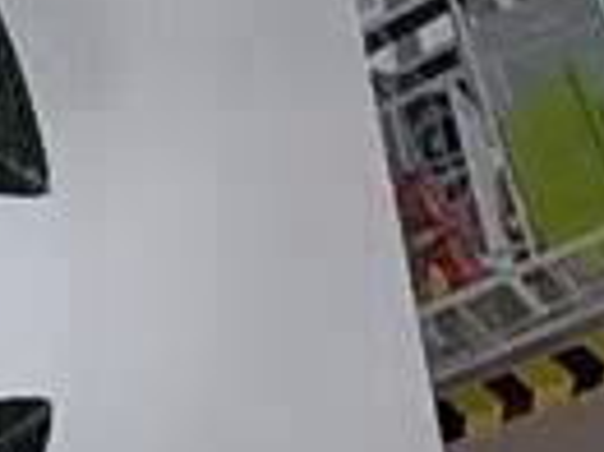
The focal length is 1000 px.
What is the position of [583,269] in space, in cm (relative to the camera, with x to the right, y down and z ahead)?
(51.2, 8.0, 177.7)

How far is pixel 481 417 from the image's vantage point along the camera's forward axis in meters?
2.47

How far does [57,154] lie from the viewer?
0.39m

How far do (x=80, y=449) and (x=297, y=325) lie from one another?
0.18 metres

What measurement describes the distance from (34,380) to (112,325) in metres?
0.05

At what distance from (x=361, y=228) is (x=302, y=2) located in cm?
18.5

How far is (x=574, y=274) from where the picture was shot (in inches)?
70.07

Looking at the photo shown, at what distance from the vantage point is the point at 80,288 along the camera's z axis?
360mm

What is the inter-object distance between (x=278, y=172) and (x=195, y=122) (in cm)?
7.1

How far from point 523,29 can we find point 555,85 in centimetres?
46.0

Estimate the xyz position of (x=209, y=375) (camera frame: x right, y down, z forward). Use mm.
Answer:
(-36, 61, 406)

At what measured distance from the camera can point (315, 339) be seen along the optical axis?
49.6 centimetres

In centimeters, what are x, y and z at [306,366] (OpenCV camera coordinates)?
(0.3, 6.8, 47.7)

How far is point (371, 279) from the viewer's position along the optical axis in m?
0.59

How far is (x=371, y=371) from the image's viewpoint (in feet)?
1.76

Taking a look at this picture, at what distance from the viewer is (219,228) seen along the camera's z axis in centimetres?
46.4

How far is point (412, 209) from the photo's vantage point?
1940mm

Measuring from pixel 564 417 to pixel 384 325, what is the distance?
213.6cm
